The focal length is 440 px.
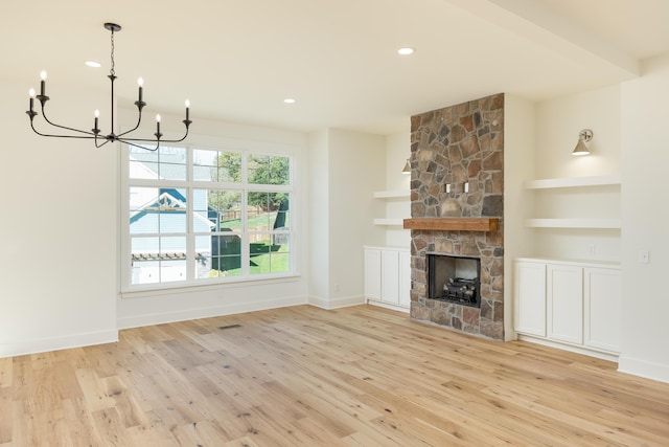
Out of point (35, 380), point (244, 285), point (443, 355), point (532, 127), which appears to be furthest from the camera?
point (244, 285)

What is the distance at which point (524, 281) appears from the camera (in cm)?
504

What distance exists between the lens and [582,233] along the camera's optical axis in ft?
16.3

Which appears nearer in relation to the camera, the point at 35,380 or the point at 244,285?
the point at 35,380

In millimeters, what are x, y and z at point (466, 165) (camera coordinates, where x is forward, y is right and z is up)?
(5387, 1631, 709)

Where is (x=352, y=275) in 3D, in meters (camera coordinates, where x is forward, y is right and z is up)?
(7.13, 0.30, -0.85)

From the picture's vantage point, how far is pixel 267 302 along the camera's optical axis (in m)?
6.88

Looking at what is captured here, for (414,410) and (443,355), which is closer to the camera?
(414,410)

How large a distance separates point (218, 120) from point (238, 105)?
99cm

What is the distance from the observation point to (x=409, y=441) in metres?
2.79

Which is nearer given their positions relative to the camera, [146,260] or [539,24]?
[539,24]

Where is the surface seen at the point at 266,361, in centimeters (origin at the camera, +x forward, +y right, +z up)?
(435, -68, -137)

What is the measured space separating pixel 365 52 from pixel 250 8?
115cm

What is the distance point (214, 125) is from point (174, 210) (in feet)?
4.52

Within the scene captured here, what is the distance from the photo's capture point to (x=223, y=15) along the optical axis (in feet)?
10.1

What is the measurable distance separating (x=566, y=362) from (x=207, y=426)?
3.45 meters

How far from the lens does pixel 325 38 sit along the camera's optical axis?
136 inches

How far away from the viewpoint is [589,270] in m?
4.46

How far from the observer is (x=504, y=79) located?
4473 mm

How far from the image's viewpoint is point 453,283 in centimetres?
586

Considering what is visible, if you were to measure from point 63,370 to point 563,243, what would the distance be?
5.49 m

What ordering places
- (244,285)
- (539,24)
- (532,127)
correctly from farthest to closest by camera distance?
(244,285), (532,127), (539,24)

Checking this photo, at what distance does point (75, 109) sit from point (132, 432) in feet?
11.7
